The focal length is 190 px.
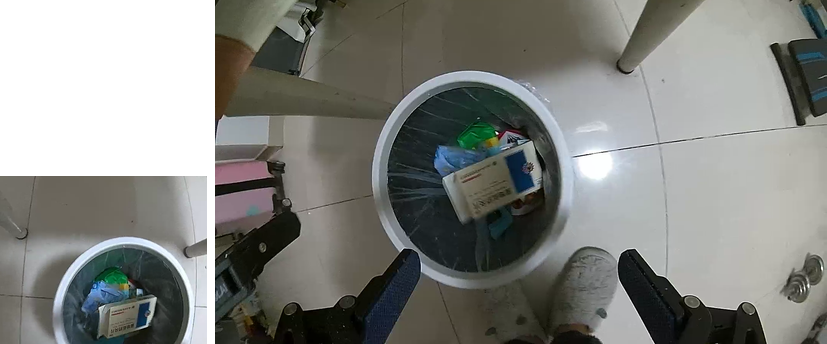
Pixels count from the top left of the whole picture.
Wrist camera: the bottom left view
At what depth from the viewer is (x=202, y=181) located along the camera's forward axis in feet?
2.399

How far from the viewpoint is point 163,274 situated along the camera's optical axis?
41.5 centimetres

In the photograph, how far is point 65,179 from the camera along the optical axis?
637 mm

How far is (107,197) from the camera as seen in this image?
2.129 ft

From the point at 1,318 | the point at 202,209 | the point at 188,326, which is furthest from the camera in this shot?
the point at 202,209

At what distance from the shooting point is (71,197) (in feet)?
2.063

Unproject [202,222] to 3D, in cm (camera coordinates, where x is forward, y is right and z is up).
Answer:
(69.5, 42.5, 16.9)

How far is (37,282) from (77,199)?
0.323 m

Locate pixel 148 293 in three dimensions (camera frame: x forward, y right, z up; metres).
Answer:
(0.467, 0.120, -0.083)

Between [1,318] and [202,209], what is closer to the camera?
[1,318]

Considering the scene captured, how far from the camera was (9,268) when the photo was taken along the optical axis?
0.555 metres

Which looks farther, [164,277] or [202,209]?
[202,209]

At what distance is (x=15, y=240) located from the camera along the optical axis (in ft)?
1.877

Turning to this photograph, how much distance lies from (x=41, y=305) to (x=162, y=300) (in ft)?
1.208

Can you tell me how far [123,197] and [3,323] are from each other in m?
0.613

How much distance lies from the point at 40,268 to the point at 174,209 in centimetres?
55.3

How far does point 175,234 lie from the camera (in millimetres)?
669
